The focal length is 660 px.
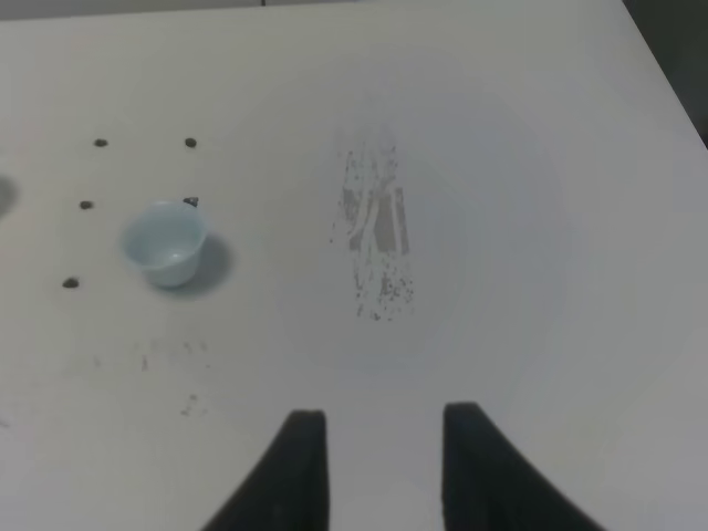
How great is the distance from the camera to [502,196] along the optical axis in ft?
1.632

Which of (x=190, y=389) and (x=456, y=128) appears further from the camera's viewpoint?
(x=456, y=128)

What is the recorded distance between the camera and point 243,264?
1.521 feet

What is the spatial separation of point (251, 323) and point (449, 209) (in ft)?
0.555

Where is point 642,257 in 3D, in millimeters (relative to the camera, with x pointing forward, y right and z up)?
(454, 196, 9)

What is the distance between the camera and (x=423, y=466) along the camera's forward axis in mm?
364

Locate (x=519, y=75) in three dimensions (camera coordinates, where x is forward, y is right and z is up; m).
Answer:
(0.593, 0.148, 0.172)

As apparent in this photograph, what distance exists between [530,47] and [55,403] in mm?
496

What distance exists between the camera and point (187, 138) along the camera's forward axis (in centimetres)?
55.4

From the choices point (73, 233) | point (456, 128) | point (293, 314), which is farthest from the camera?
point (456, 128)

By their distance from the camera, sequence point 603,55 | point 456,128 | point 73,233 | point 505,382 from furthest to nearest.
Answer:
point 603,55 > point 456,128 > point 73,233 > point 505,382

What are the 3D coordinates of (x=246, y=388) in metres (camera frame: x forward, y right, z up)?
(0.400, -0.064, -0.071)

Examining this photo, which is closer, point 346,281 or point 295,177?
point 346,281

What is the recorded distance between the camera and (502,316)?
0.427m

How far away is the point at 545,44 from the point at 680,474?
1.358 feet

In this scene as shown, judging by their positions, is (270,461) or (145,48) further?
(145,48)

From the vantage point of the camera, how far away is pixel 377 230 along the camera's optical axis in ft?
1.576

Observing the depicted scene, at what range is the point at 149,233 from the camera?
1.446ft

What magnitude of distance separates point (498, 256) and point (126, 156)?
1.002 feet

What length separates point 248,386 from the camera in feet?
1.316

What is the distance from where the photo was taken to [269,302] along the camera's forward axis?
17.41 inches

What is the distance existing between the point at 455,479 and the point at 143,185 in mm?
461

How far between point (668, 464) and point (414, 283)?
0.181 meters
